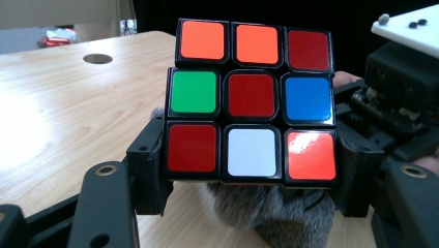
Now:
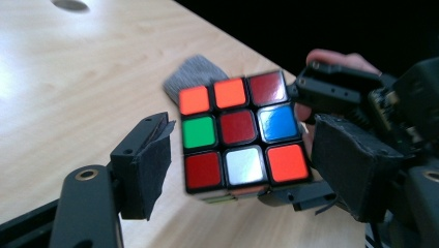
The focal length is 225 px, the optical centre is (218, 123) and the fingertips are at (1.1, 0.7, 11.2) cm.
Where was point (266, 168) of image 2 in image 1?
[282, 161]
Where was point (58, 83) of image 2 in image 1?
[93, 124]
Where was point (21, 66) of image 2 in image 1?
[63, 114]
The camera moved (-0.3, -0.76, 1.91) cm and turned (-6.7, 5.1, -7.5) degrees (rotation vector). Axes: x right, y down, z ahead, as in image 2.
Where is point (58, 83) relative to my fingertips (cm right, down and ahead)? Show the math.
In image 1: (93, 124)
Lens distortion: small
Corrected for the turn = (93, 124) rotated by (6.7, -5.1, 7.5) degrees = (67, 78)
Parallax in x = 67 - 58 = 9 px, too small to triangulate
Estimated depth ≈ 23.3 cm
Right of the camera = (x - centre x) · depth / focal length = (58 - 218) · 23.3 / 225 = -16.6 cm
Down from the camera = (y - centre y) · depth / focal length = (83 - 123) · 23.3 / 225 = -4.1 cm
From the fingertips = (right, down, depth) - fingertips = (-16.6, -4.1, 23.3) - (1.1, 0.7, 11.2) = (-17.7, -4.8, 12.1) cm
Is that point where the fingertips would close? no
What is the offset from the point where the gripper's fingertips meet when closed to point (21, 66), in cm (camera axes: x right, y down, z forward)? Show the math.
In image 1: (63, 114)
Lens distortion: small
Corrected for the turn = (63, 114) rotated by (6.7, -5.1, 7.5) degrees = (33, 62)
Parallax in x = 33 - 21 = 12 px
Pixels from centre = 33 - 218 = -185 px
Depth = (focal length · move right - pixels from centre · move ahead) / parallax = (225 · (-0.3) - (-185) · 1.91) / 12 = (-67.5 - (-353.35)) / 12 = 285.85 / 12 = 23.8 cm
Right of the camera ≈ -21.1 cm
Down from the camera ≈ -6.1 cm
From the fingertips = (right, down, depth) - fingertips = (-21.1, -6.1, 23.8) - (1.1, 0.7, 11.2) = (-22.2, -6.8, 12.6) cm
Is that point where the fingertips would close? no
